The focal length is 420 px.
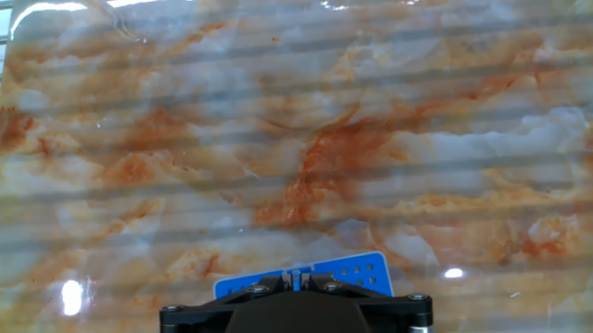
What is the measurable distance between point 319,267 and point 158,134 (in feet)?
0.605

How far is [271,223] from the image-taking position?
1.115 ft

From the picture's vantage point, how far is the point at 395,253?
0.326 m

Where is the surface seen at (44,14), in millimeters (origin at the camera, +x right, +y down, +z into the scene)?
(-250, -155, 410)

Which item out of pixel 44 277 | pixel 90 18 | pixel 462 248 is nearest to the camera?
pixel 462 248

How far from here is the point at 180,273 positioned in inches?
13.26

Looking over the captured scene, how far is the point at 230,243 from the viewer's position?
33.9cm

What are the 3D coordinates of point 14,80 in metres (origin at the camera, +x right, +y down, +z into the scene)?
(-0.269, -0.086, 0.394)

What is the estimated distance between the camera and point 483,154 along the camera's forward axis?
0.338 metres

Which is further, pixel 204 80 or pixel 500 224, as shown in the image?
pixel 204 80

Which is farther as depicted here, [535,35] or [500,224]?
[535,35]

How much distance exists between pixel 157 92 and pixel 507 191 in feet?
1.004

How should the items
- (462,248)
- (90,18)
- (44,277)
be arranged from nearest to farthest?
1. (462,248)
2. (44,277)
3. (90,18)

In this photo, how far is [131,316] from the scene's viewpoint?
1.089 feet

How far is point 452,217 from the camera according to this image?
1.077ft

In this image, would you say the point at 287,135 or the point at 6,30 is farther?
the point at 6,30

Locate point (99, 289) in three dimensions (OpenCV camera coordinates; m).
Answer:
(-0.162, 0.095, 0.339)

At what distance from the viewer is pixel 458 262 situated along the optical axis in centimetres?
32.0

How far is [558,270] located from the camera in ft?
1.025

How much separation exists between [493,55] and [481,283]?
0.624ft

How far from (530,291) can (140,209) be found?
312 millimetres

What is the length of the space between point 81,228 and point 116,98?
0.389ft

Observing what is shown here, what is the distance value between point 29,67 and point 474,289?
0.438 meters
